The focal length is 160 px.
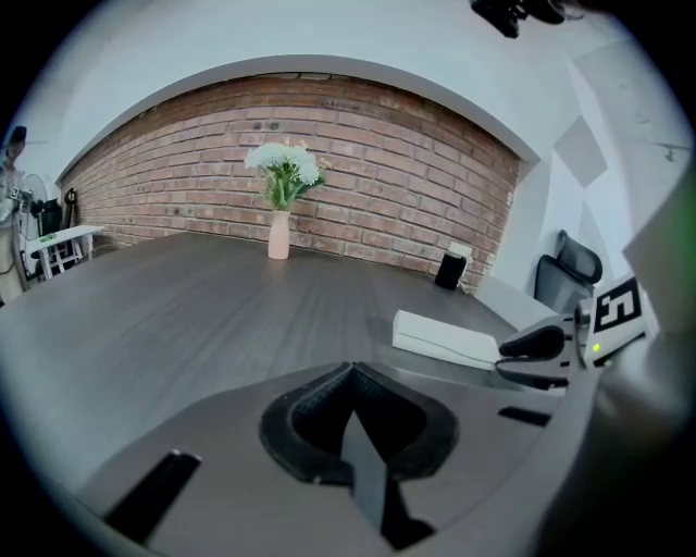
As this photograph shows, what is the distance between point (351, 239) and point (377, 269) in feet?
0.492

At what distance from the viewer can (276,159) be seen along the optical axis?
0.278 meters

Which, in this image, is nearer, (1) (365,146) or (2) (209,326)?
(2) (209,326)

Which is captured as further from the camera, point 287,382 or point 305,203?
point 305,203

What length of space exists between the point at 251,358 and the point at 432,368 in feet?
0.671

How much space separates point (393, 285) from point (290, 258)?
0.299m

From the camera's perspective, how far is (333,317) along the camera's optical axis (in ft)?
0.793

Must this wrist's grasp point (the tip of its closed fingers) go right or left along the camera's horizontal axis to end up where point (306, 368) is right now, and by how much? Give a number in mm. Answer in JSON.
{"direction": "left", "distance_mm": 52}

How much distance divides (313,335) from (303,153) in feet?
1.153

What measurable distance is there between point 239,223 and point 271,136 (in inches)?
13.73

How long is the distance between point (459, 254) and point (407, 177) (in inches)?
12.82

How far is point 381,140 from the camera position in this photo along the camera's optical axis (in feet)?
1.553

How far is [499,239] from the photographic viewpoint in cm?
61.0

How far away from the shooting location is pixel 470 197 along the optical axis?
54.6cm

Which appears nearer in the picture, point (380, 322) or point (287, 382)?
point (287, 382)

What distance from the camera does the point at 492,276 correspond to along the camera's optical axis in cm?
48.6

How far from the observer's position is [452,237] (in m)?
0.605

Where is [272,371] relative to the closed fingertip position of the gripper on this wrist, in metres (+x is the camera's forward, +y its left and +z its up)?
(0.024, 0.081, -0.033)

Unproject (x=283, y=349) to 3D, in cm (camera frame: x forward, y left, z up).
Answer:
(16.2, 7.2, -7.5)

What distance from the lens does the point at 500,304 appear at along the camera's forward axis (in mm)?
431

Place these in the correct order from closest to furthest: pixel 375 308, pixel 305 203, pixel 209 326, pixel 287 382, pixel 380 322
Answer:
pixel 287 382 < pixel 209 326 < pixel 380 322 < pixel 375 308 < pixel 305 203

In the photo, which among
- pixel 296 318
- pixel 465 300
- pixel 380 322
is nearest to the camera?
pixel 296 318

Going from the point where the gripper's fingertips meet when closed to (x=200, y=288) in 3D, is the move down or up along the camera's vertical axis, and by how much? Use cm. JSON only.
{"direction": "up", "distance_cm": 3.8}

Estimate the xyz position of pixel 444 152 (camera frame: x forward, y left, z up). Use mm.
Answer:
(485, -358, 485)

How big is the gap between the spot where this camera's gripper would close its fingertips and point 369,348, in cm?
9.1

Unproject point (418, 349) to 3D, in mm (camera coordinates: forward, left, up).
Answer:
(194, -87, -90)

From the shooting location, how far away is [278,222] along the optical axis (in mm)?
403
